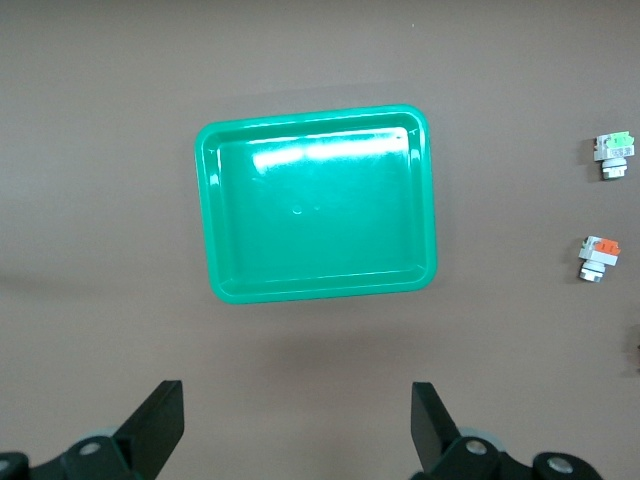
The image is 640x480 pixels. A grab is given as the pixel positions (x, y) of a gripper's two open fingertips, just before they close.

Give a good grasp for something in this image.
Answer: [[576, 283], [611, 235]]

